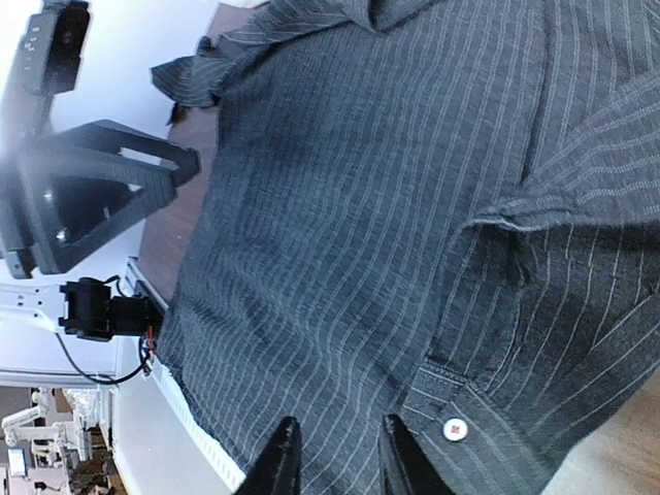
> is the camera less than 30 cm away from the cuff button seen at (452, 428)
yes
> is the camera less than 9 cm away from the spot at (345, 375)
no
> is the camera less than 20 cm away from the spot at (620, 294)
yes
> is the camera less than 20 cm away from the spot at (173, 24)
no
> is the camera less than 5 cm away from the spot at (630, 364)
no
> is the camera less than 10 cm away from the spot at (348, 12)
no
